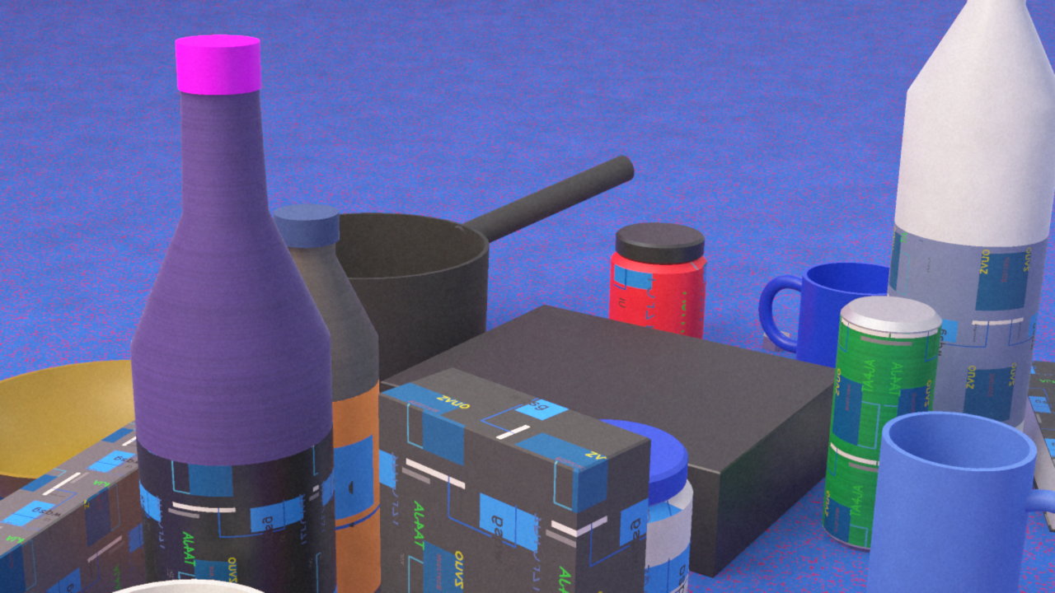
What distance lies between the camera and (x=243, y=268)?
1.763 ft

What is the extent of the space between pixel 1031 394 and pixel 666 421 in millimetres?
272

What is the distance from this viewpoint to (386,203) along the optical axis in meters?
1.520

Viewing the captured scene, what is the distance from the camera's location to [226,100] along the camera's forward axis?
52.6cm

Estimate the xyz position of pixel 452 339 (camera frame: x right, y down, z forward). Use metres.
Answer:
(-0.050, 0.029, 0.993)

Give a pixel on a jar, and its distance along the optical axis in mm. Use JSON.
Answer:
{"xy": [659, 277], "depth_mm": 1040}

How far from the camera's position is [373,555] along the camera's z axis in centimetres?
72.0

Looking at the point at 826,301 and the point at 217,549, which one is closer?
the point at 217,549

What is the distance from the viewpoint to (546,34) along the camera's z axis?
9.018 ft

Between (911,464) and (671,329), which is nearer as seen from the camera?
(911,464)

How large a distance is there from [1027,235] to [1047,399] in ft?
0.486

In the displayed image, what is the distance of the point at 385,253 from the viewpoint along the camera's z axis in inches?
43.95

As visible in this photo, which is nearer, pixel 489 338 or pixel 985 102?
pixel 985 102

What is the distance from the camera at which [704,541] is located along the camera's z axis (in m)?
0.772

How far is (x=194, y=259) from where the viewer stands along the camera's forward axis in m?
0.537

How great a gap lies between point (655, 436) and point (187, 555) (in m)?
0.237

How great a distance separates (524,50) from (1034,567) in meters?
1.865

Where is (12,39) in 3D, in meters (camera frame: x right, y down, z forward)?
(-0.895, -0.447, 2.555)
